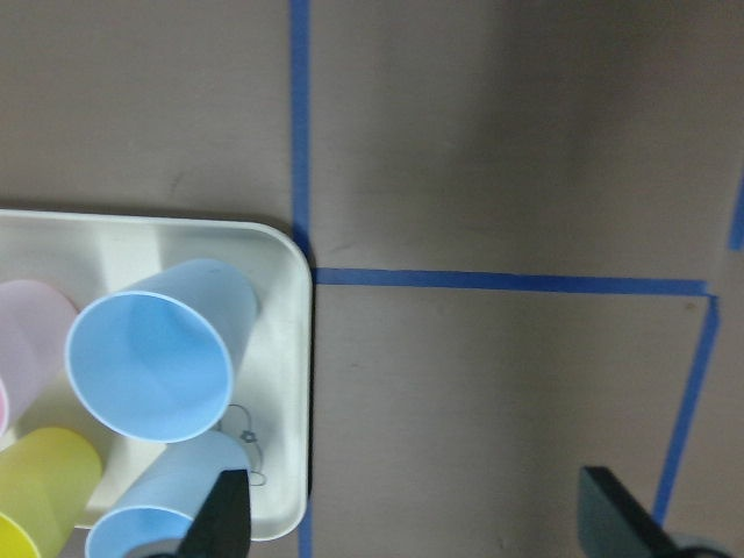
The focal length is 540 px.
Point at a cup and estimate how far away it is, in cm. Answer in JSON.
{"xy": [156, 349], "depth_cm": 28.6}
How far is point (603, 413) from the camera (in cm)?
33.4
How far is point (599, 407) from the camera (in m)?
0.333
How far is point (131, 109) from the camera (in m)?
0.285
